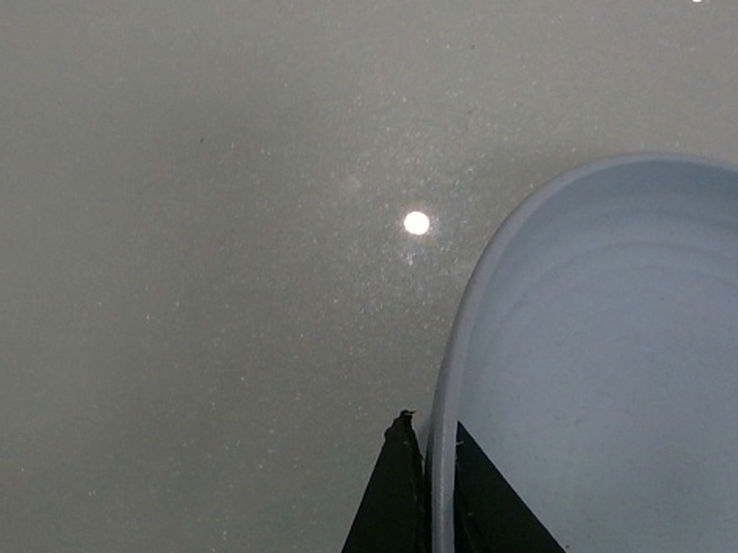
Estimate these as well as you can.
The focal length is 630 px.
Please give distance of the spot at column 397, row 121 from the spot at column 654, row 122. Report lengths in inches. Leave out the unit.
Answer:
3.3
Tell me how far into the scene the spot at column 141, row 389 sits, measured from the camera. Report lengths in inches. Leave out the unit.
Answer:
6.3
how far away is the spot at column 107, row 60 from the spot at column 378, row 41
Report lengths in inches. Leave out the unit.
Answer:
3.5
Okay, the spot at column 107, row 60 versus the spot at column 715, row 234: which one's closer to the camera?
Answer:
spot at column 715, row 234
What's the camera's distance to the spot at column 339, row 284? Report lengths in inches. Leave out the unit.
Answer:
6.9
